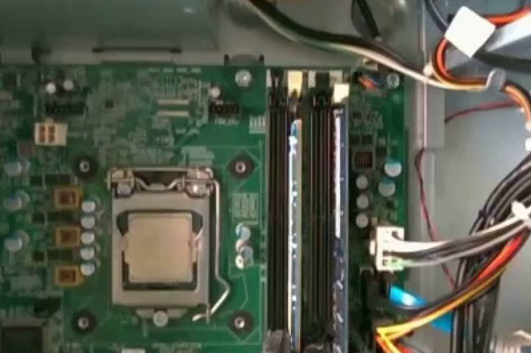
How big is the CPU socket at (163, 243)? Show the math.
Real size ≈ 6.7 cm
Endpoints: (163, 168), (163, 308)
Size in pixels = 308 − 168 = 140 px
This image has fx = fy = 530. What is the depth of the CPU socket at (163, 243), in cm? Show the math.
Distance from the camera = focal length × real size / size in pixels = 530 × 6.7 / 140 = 25.4 cm
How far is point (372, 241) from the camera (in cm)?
23.8
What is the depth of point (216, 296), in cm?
25.5
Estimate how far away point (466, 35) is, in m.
0.192
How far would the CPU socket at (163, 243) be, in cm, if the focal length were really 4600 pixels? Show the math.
Distance from the camera = focal length × real size / size in pixels = 4600 × 6.7 / 140 = 220.1 cm
